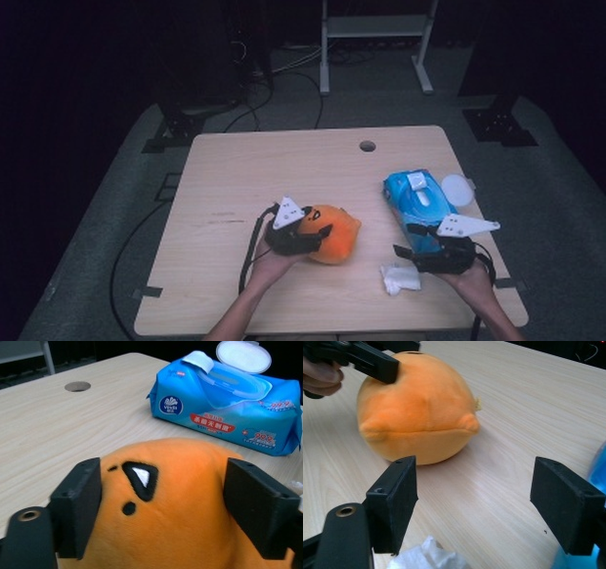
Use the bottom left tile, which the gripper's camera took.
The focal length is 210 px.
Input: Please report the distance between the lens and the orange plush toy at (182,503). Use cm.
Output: 8.4 cm
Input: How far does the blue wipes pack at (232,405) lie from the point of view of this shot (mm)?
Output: 266 mm
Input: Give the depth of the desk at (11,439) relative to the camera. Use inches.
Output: 11.2 in
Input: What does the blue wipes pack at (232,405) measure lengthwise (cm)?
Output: 19.3 cm
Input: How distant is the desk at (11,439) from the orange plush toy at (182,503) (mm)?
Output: 284 mm
